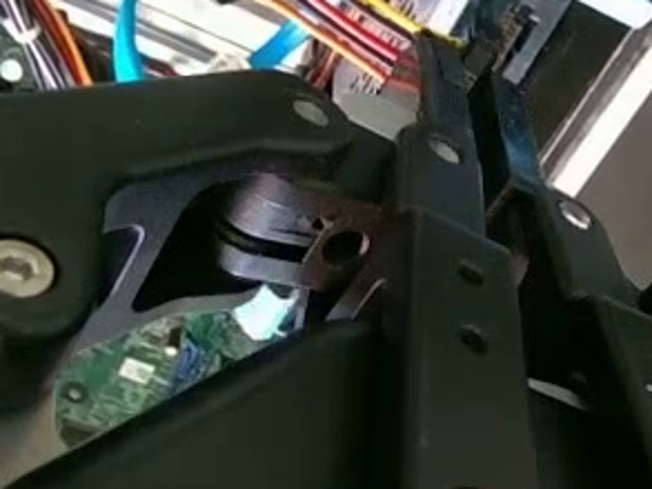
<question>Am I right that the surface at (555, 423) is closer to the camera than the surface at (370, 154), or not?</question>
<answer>Yes</answer>
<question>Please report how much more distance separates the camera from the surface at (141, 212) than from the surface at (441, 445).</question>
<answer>2.2 centimetres</answer>
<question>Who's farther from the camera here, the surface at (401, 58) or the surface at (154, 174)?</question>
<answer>The surface at (401, 58)</answer>
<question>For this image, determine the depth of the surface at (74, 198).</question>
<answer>8.2 centimetres</answer>
